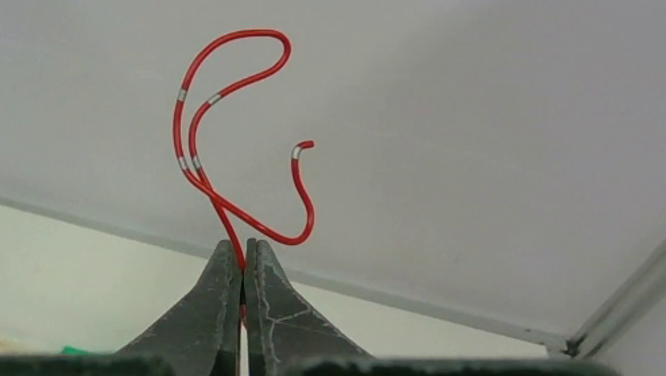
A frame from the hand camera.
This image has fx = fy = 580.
As for the surface at (645, 11) and the surface at (291, 119), the farther away is the surface at (291, 119).
From where the picture was taken, the surface at (224, 23) is about 59 cm away.
Looking through the camera, the surface at (224, 322) is about 9 cm away.
Measured in 3D, the distance from the surface at (117, 159) to the surface at (645, 11) is 58 cm.
Looking through the camera, the surface at (117, 159) is about 70 cm away.
As far as I can tell, the surface at (504, 228) is 74 cm from the camera.
